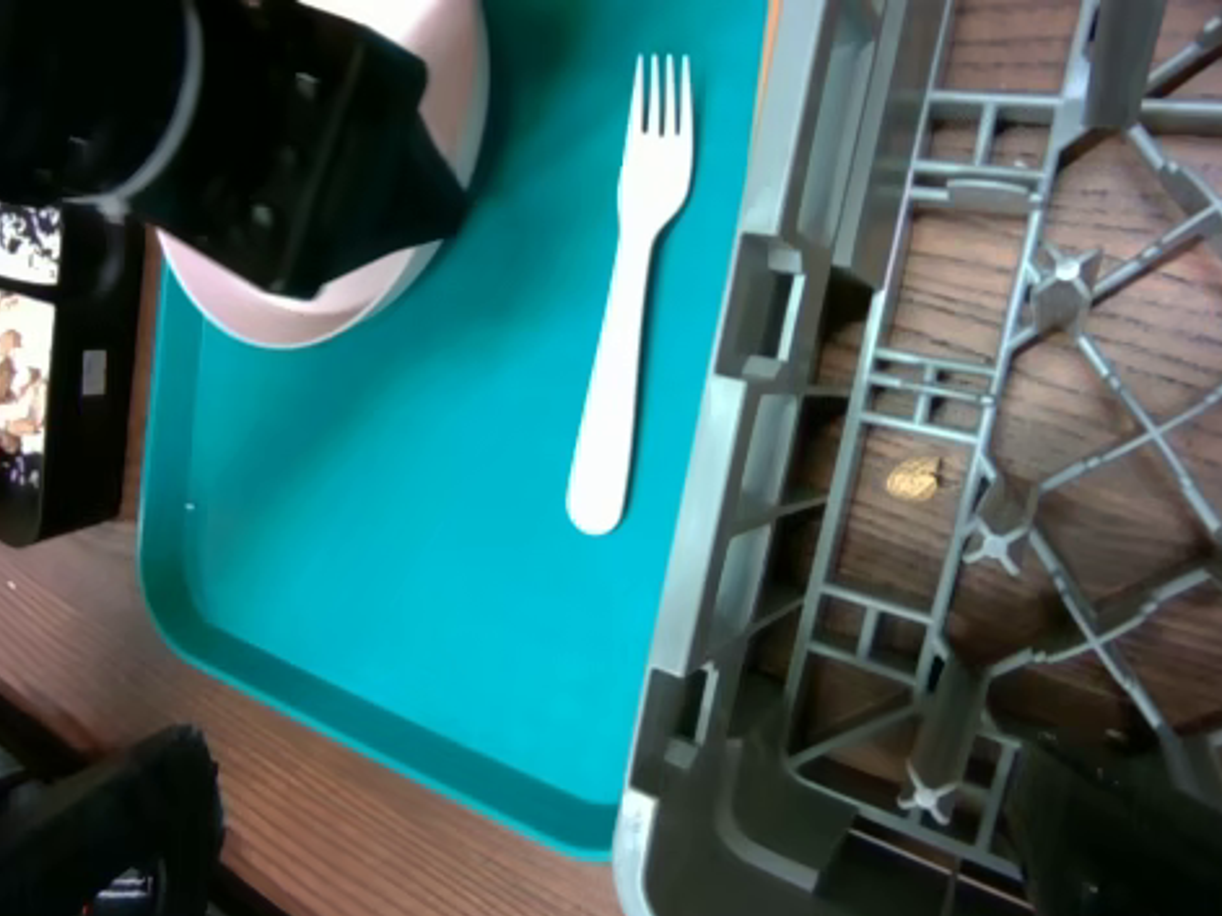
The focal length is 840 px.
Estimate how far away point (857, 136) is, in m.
0.197
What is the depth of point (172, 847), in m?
0.086
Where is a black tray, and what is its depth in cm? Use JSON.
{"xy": [27, 515], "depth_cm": 44.7}
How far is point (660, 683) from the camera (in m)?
0.189
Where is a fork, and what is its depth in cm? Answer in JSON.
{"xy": [655, 180], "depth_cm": 27.8}
